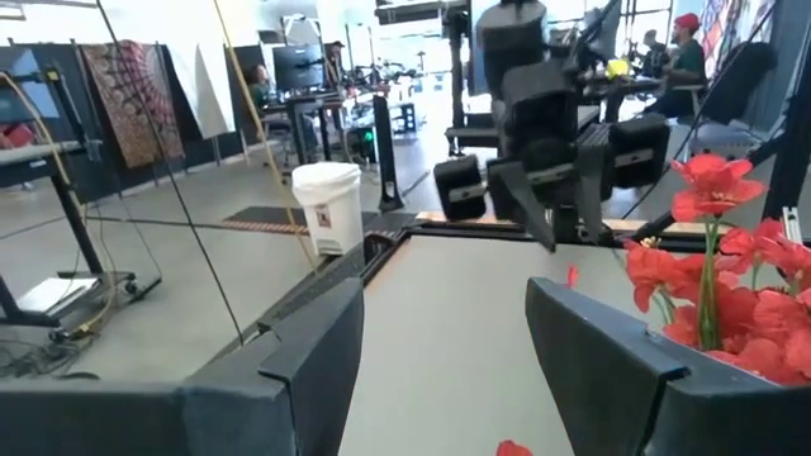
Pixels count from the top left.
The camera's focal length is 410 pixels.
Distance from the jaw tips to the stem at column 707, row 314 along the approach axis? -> about 7.3 centimetres
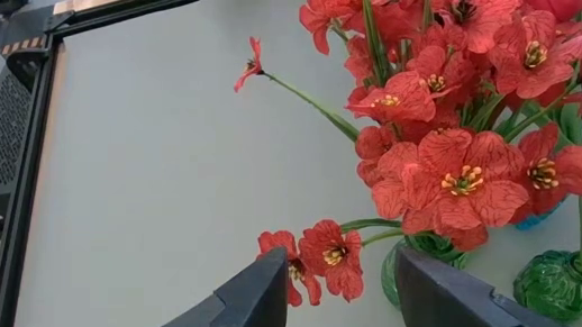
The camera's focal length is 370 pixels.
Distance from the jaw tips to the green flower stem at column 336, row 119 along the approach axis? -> about 13.7 centimetres
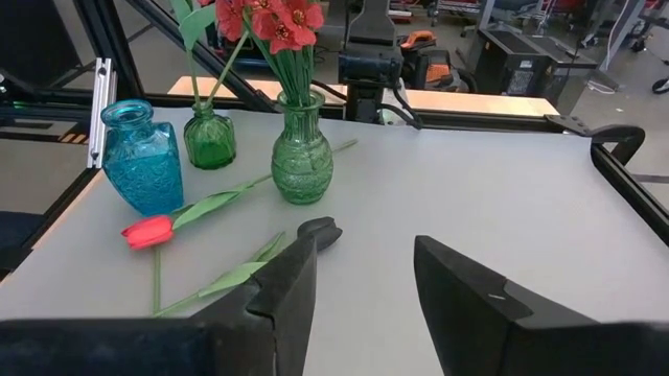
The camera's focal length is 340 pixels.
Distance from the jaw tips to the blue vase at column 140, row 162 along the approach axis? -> about 22.3 centimetres
